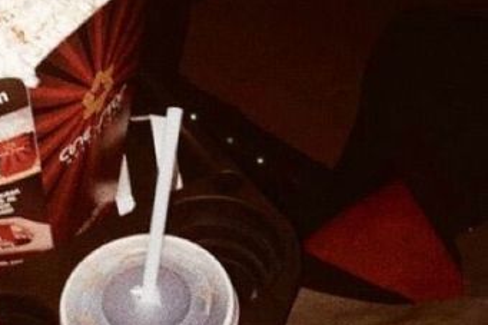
Estimate the drinking straw near (160, 205)'s real width, not how big it looks in the image.

8 mm

What's the distance between the drinking straw near (160, 205) and the popcorn bucket near (5, 141)?
1: 141 mm
2: 91 mm

2

Give me the depth of the drinking straw near (160, 205).
1: 652 mm
2: 443 mm

1

